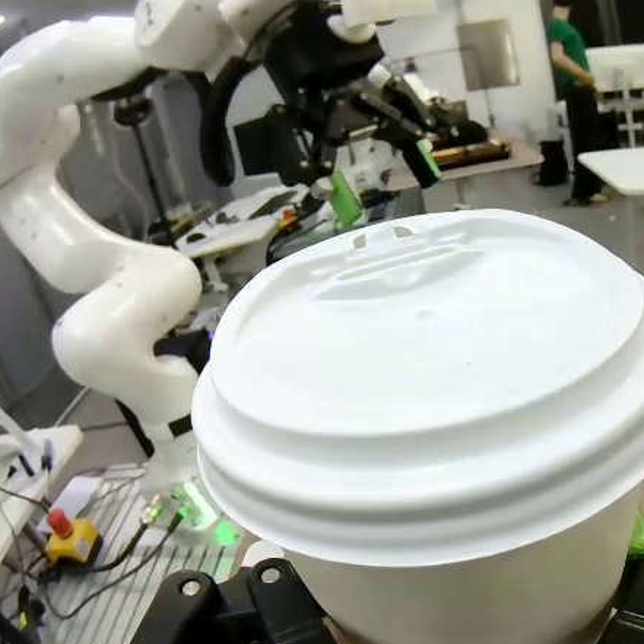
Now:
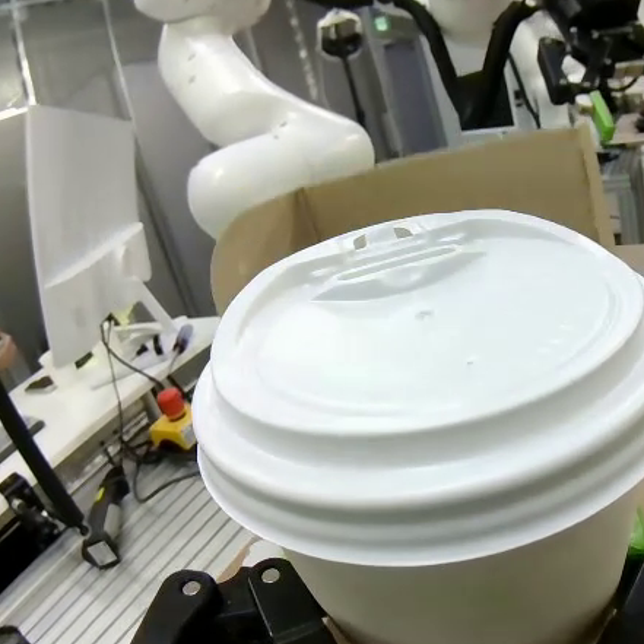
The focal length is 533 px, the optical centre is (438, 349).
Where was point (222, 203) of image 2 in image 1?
[88, 355]
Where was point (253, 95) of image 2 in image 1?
[91, 244]
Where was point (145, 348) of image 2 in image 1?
[14, 469]
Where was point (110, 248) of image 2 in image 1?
out of view
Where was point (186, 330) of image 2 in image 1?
[47, 445]
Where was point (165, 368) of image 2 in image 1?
[40, 488]
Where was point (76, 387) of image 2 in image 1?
out of view
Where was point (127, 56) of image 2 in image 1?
out of view
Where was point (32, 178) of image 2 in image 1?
out of view
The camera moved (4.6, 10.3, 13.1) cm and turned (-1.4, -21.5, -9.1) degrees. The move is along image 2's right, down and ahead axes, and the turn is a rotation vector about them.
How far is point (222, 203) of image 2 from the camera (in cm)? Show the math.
Same point in image 1: (88, 355)
Lens distortion: too large to triangulate
Depth by eye ≈ 53.5 cm
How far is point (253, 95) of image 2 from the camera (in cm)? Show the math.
Same point in image 1: (91, 244)
Lens distortion: too large to triangulate
Depth by eye ≈ 56.0 cm
